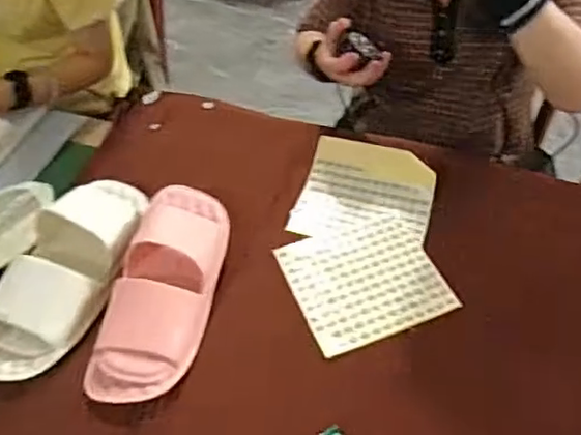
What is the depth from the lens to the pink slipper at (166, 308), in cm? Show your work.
Edge pixels: (198, 190), (126, 405)
Actual size parallel to the image plane: about 24.8 cm
Size in the image = sqrt((198 - 126)^2 + (405 - 190)^2) = 227 px
Focal length: about 660 px
Distance from the camera = focal length * actual size / size in the image = 660 * 24.8 / 227 = 72.1 cm
